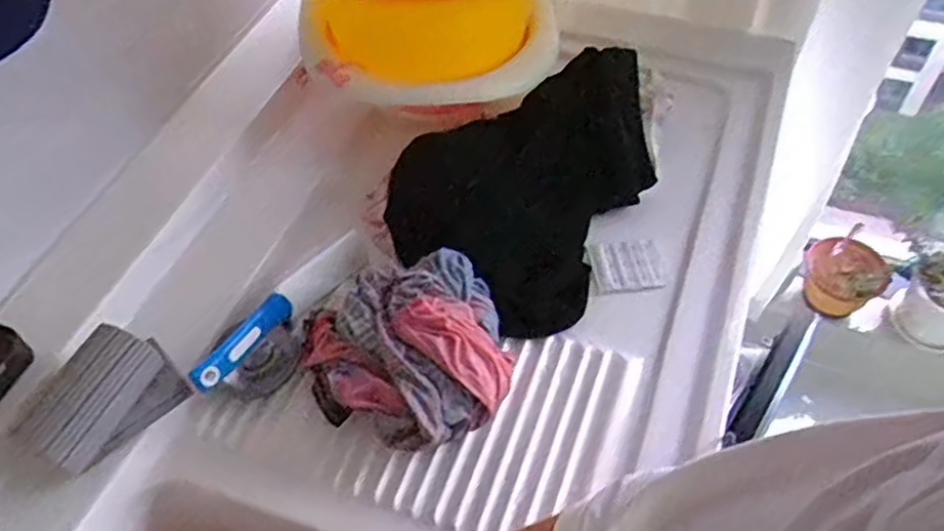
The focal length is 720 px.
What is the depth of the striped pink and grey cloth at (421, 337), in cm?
59.9
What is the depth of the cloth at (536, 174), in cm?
68.9
